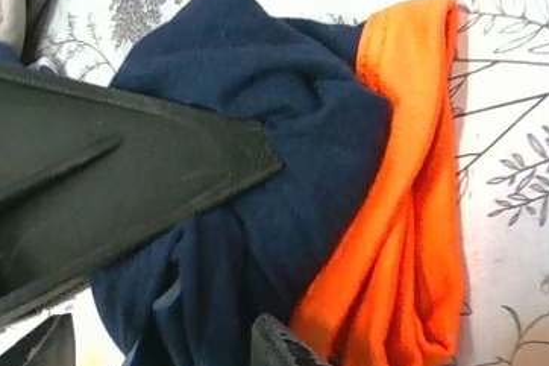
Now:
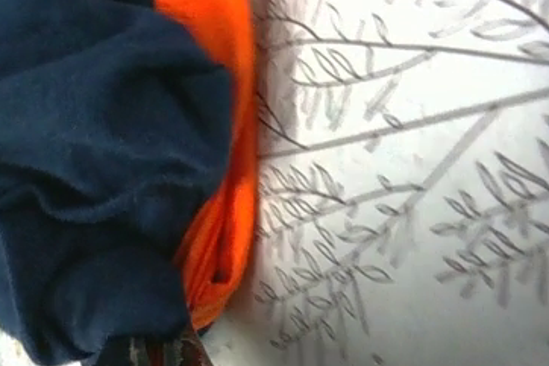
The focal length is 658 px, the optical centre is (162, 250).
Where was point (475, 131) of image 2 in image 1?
[527, 113]
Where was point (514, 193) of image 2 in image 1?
out of view
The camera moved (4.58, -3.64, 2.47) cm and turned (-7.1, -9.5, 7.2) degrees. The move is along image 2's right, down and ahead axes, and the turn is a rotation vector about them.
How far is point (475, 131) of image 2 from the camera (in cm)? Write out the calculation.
Match in image 1: (527, 113)
Lens distortion: small
Without the rotation = (527, 113) rotated by (7.1, 9.5, -7.2) degrees = (676, -57)
Shift in x = 676 - 475 = 201 px
Pixels from centre = 676 - 162 = 514 px
Depth = (focal length * move right - pixels from centre * move ahead) / shift = (658 * 4.58 - 514 * 2.47) / 201 = (3013.64 - 1269.58) / 201 = 1744.06 / 201 = 8.7 cm
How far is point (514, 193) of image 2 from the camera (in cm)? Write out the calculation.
Match in image 1: out of view, so can't triangulate
Depth ~ 8.1 cm
